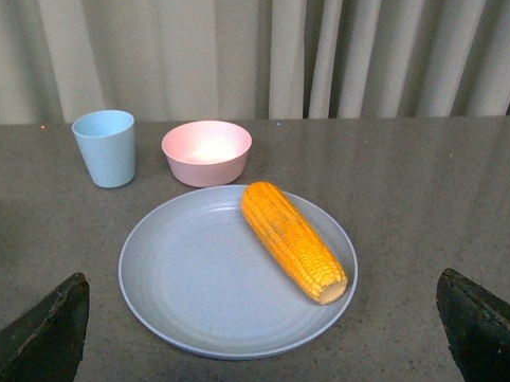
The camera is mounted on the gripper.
spatial distance the corn at pixel <295, 239> to the plate at pixel <196, 278> - 10.4 cm
breadth of the corn at pixel <295, 239> - 4.8 cm
the corn at pixel <295, 239> observed depth - 39.3 cm
the plate at pixel <196, 278> depth estimate - 41.1 cm
